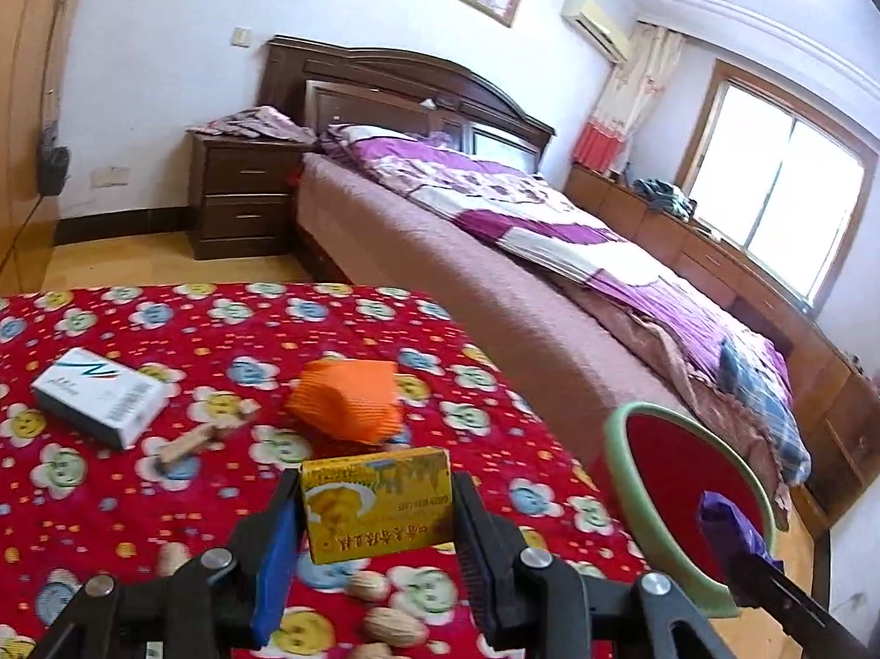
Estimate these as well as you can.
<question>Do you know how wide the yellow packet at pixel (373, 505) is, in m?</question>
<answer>0.039 m.</answer>
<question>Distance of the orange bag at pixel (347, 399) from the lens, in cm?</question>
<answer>25.0 cm.</answer>
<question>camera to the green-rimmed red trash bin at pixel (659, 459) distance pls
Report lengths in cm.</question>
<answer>40.8 cm.</answer>
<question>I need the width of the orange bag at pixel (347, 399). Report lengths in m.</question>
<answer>0.072 m.</answer>
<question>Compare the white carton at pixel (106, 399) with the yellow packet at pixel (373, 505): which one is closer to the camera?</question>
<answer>The yellow packet.</answer>
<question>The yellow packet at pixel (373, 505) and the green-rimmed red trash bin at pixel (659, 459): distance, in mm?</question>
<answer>460 mm.</answer>
